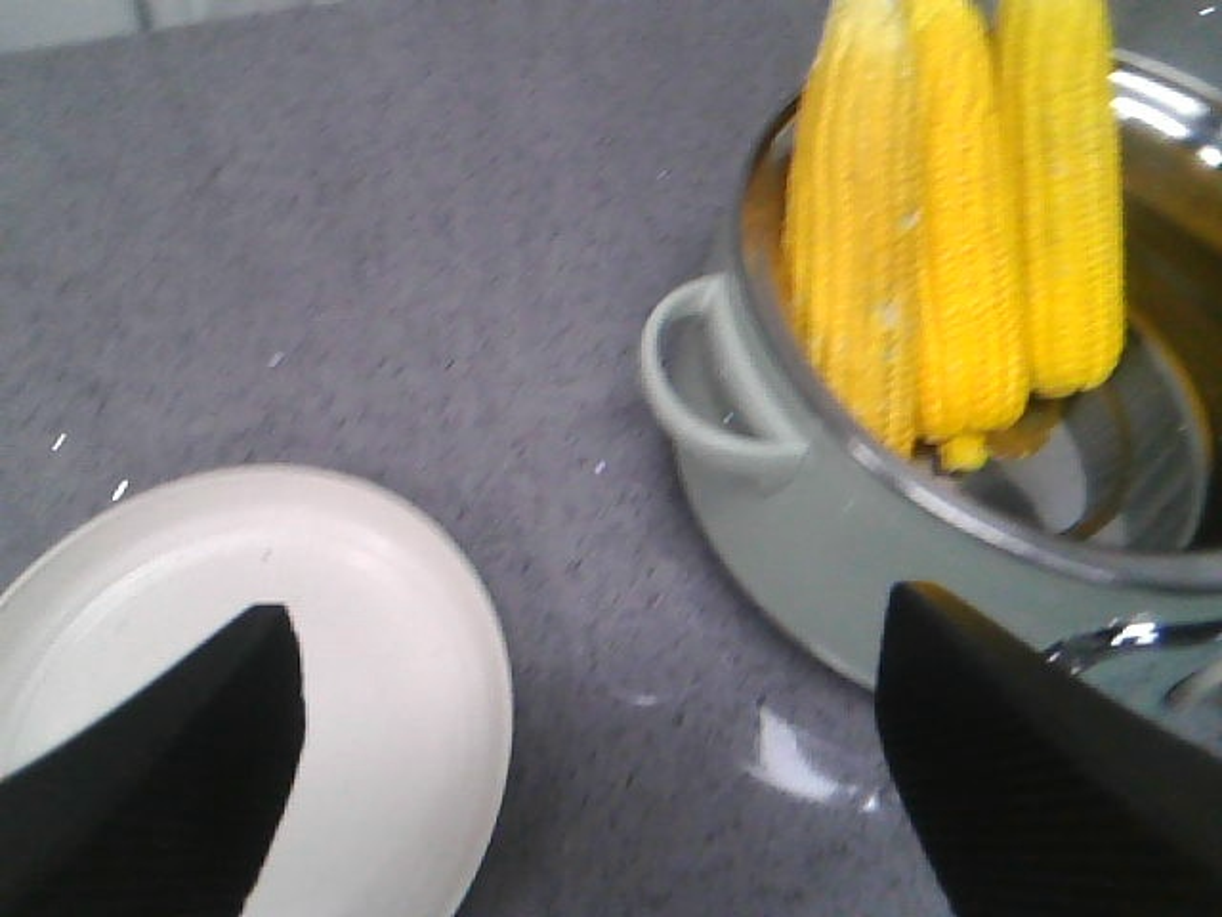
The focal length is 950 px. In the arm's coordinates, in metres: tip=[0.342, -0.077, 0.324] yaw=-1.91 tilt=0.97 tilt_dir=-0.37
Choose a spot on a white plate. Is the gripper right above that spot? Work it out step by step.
White plate: at (392, 810)
Spot straight below the gripper: (529, 915)
Gap right in the image ≈ -0.049 m
Gap up in the image ≈ 0.030 m
Image right, in the arm's axes = (cos(yaw), sin(yaw)) = (cos(-1.91), sin(-1.91)) = (-0.333, -0.943)
Image up, in the arm's axes = (-sin(yaw), cos(yaw)) = (0.943, -0.333)
Move = gap right × image right + gap up × image up = -0.049 × (-0.333, -0.943) + 0.030 × (0.943, -0.333) = (0.045, 0.036) m
Goal = tip + move = (0.342, -0.077) + (0.045, 0.036) = (0.387, -0.041) m
Distance to move = √(0.045² + 0.036²) = 0.058 m
Lined up (within 0.02 m)? 0.058 ≥ 0.02, so no
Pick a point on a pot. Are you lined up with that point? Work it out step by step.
Pot: at (1045, 562)
Spot straight below the gripper: (529, 915)
Gap right in the image ≈ 0.137 m
Gap up in the image ≈ 0.073 m
Image right, in the arm's axes = (cos(yaw), sin(yaw)) = (cos(-1.91), sin(-1.91)) = (-0.333, -0.943)
Image up, in the arm's axes = (-sin(yaw), cos(yaw)) = (0.943, -0.333)
Move = gap right × image right + gap up × image up = 0.137 × (-0.333, -0.943) + 0.073 × (0.943, -0.333) = (0.023, -0.153) m
Goal = tip + move = (0.342, -0.077) + (0.023, -0.153) = (0.365, -0.230) m
Distance to move = √(0.023² + (-0.153)²) = 0.155 m
Lined up (within 0.02 m)? 0.155 ≥ 0.02, so no
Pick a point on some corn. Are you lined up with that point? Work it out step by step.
Corn: at (1054, 42)
Spot straight below the gripper: (529, 915)
Gap right in the image ≈ 0.177 m
Gap up in the image ≈ 0.263 m
Image right, in the arm's axes = (cos(yaw), sin(yaw)) = (cos(-1.91), sin(-1.91)) = (-0.333, -0.943)
Image up, in the arm's axes = (-sin(yaw), cos(yaw)) = (0.943, -0.333)
Move = gap right × image right + gap up × image up = 0.177 × (-0.333, -0.943) + 0.263 × (0.943, -0.333) = (0.189, -0.254) m
Goal = tip + move = (0.342, -0.077) + (0.189, -0.254) = (0.531, -0.331) m
Distance to move = √(0.189² + (-0.254)²) = 0.317 m
Lined up (within 0.02 m)? 0.317 ≥ 0.02, so no
